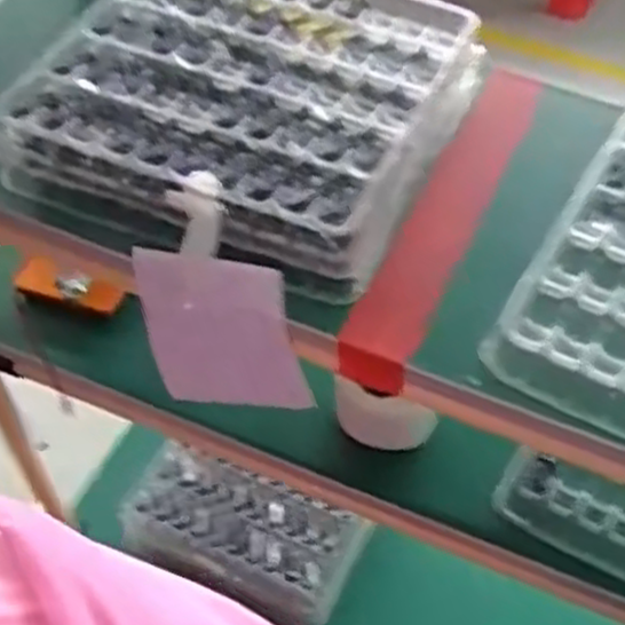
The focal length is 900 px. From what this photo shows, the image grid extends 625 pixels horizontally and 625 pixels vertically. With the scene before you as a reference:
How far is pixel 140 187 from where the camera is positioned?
58.0 centimetres

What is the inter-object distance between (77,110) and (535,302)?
319 millimetres

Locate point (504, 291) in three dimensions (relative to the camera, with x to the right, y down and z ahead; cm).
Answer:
(12.0, -1.3, 56.0)

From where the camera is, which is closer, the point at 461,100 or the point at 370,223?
the point at 370,223

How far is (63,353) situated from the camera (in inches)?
29.68

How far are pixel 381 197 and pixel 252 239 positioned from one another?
0.276ft

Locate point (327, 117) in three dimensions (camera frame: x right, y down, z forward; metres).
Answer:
(0.011, -0.130, 0.617)

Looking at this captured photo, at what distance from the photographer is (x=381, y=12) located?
27.36 inches

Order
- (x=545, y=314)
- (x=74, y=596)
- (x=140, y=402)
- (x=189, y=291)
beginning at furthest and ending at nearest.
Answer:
(x=140, y=402) > (x=189, y=291) > (x=545, y=314) > (x=74, y=596)

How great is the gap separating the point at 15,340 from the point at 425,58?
0.391m

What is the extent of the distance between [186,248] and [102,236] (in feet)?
0.202

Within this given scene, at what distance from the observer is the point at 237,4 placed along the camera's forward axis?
2.289ft

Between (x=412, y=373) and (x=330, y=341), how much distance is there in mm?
54

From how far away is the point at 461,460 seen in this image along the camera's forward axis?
681mm

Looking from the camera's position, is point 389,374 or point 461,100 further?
point 461,100

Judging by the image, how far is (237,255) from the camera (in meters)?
0.555

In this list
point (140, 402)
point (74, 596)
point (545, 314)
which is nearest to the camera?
point (74, 596)

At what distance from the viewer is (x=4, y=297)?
0.803m

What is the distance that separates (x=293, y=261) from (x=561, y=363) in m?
0.170

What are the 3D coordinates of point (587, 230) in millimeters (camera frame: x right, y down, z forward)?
(175, -52, 569)

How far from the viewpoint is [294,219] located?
1.789 ft

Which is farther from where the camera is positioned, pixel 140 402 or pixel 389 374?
pixel 140 402

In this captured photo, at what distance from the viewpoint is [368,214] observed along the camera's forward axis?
54.9 centimetres
